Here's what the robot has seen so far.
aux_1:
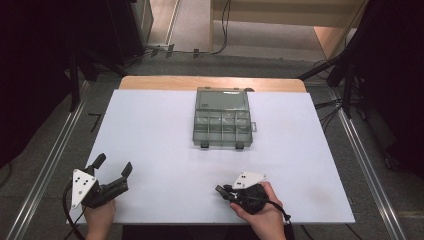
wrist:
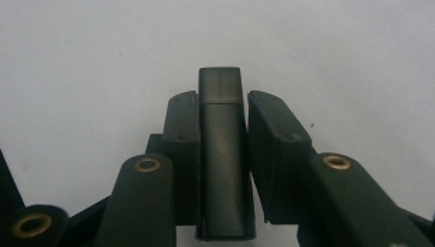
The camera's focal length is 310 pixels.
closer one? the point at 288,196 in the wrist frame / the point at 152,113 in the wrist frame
the point at 288,196 in the wrist frame
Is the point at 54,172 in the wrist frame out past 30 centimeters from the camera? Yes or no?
no
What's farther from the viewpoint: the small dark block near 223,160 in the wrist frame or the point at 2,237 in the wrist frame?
the small dark block near 223,160 in the wrist frame
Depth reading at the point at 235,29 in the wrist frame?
around 15.8 centimeters
